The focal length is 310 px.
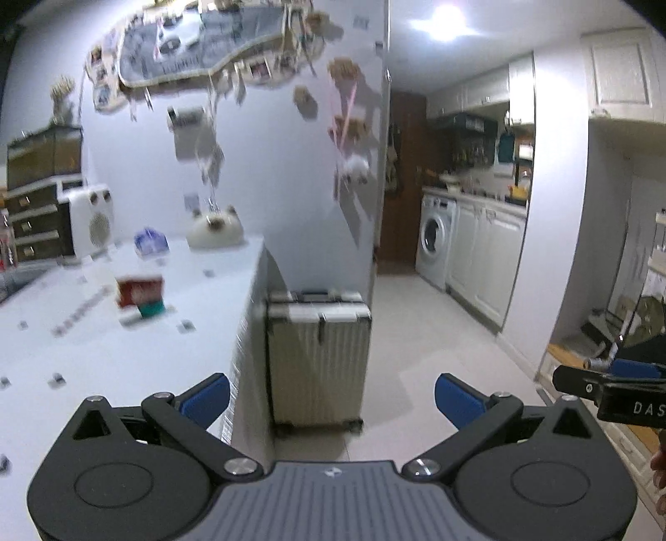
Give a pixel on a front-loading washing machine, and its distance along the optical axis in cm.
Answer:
(435, 240), 276.7 cm

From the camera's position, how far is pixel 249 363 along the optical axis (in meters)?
0.497

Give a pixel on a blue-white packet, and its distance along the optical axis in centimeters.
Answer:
(150, 241), 80.4 centimeters

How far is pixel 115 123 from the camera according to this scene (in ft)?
2.651

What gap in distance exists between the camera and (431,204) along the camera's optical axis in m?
2.784

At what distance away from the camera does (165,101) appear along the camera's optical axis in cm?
82.1

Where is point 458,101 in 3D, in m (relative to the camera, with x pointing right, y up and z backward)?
(1.147, 1.848, -2.220)

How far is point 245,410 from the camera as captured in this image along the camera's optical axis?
15.98 inches

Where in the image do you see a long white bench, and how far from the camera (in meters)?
(125, 349), 0.379 meters

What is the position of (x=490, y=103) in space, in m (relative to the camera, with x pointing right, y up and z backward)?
(1.226, 1.554, -1.803)

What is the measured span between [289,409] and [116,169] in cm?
115.0

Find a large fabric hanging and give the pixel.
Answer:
(195, 46)

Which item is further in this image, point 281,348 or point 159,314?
point 281,348

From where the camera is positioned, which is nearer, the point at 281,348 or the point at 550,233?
the point at 281,348

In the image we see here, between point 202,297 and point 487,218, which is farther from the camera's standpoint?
point 487,218

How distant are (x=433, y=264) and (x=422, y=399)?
1.751 meters

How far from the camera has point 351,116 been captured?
3.115 feet

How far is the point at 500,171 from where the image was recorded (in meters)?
2.360

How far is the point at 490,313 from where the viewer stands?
2.029 meters

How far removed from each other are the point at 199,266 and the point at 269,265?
412mm

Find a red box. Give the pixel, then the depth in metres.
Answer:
(139,291), 0.458 metres

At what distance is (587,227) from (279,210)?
59.60 inches

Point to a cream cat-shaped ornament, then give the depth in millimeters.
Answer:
(215, 230), 850 millimeters
